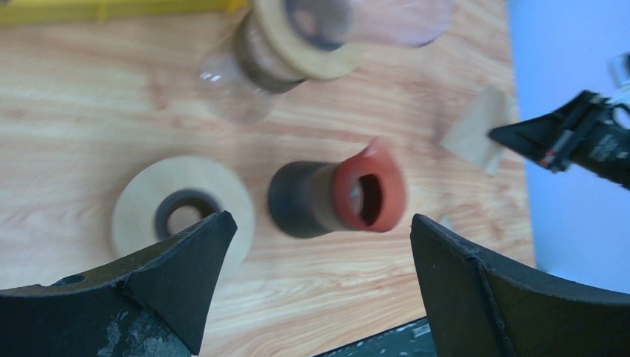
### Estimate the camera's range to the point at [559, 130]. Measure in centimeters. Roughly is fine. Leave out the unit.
39

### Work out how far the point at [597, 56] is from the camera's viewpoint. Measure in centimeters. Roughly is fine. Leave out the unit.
70

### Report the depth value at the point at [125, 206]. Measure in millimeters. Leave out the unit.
255

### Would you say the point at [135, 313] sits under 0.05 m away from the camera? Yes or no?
No.

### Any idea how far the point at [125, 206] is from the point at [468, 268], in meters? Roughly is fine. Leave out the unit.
0.26

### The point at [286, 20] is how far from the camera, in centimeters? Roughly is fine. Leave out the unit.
22

